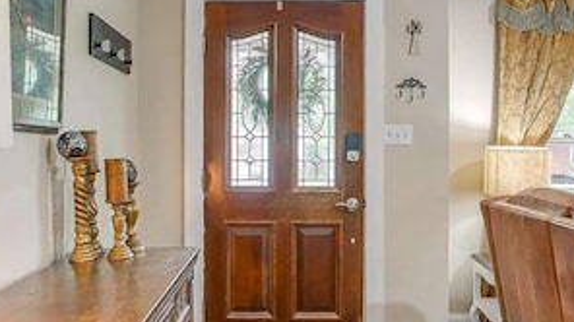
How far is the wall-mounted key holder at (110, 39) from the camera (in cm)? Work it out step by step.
Edge pixels: (89, 14), (130, 73)
Physical size ≈ 32.5 cm
Size in the image = √((130 - 89)² + (73 - 14)²) = 72 px
Focal length ≈ 580 px
Distance from the camera = focal length · physical size / size in the image = 580 · 32.5 / 72 = 261.8 cm
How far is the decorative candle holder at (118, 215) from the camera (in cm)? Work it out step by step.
Edge pixels: (115, 157), (120, 261)
Physical size ≈ 36.7 cm
Size in the image = √((120 - 115)² + (261 - 157)²) = 104 px
Distance from the camera = focal length · physical size / size in the image = 580 · 36.7 / 104 = 204.7 cm
